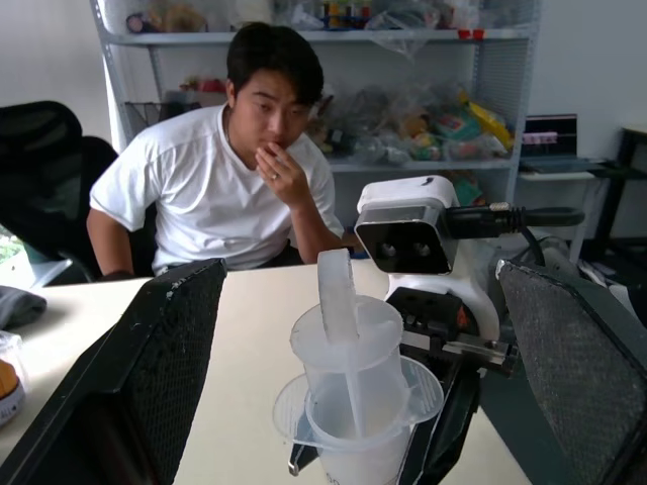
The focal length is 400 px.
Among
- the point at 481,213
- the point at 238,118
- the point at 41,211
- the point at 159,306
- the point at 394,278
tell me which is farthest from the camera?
the point at 41,211

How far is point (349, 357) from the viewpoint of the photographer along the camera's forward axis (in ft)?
0.41

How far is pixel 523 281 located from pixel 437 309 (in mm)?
113

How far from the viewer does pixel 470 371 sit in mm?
177

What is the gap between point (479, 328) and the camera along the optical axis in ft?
0.70

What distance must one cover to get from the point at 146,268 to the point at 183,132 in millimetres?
394

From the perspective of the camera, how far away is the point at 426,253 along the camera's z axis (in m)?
0.20

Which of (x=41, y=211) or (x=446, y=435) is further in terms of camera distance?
(x=41, y=211)

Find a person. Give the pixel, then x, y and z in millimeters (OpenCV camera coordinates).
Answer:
[244,163], at (-173, -181, 887)

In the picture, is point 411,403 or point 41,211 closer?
point 411,403

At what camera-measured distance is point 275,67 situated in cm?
73.7

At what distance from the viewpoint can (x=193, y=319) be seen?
0.08 m

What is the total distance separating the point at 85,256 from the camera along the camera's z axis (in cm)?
96.3

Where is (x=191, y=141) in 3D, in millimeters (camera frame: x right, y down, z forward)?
(-277, -218, 846)

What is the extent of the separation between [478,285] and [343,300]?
0.381 feet

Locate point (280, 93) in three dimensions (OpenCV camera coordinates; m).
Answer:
(-0.079, -0.288, 0.758)

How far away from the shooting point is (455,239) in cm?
20.1
